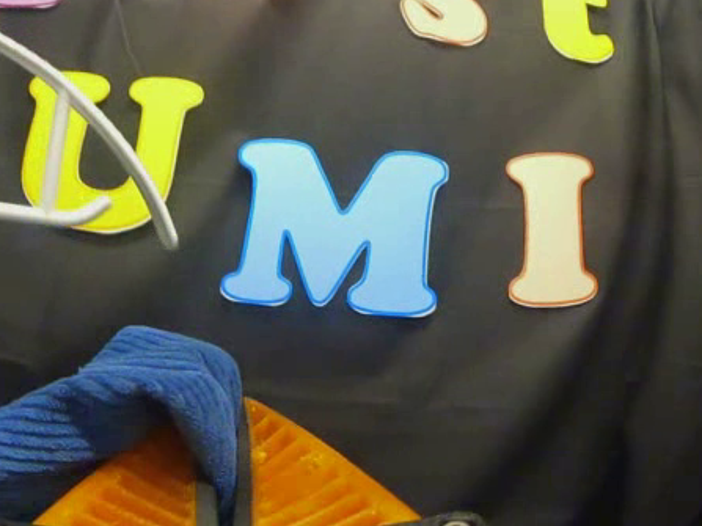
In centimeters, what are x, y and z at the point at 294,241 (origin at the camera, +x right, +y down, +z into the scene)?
(-8.7, -3.8, 77.8)

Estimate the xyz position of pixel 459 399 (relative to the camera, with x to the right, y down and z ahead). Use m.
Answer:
(0.186, 0.256, 0.792)

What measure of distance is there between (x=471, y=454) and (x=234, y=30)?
929mm

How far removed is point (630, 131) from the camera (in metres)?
0.84

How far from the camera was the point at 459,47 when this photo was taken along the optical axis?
0.83 meters

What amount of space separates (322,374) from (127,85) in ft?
2.08

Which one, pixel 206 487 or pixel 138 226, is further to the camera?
pixel 138 226

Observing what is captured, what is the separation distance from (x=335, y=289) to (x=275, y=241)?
0.13 m

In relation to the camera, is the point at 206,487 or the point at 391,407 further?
the point at 391,407

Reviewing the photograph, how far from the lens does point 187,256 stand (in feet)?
2.45

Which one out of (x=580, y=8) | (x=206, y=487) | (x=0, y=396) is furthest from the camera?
(x=580, y=8)

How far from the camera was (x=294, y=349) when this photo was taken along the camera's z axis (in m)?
0.77

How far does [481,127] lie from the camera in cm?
82.3

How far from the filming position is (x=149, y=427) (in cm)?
11.5

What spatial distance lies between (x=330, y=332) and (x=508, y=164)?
0.43m

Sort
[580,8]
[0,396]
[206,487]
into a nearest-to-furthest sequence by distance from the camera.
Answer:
[206,487]
[0,396]
[580,8]

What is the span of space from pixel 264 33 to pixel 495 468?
0.96m

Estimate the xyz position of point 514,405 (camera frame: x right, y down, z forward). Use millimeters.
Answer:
(287, 280, 801)

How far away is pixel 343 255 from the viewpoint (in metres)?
0.79

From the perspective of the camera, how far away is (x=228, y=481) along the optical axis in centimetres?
10.4

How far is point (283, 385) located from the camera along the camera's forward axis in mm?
760

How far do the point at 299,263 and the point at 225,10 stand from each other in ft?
1.74

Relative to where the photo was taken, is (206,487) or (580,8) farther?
(580,8)
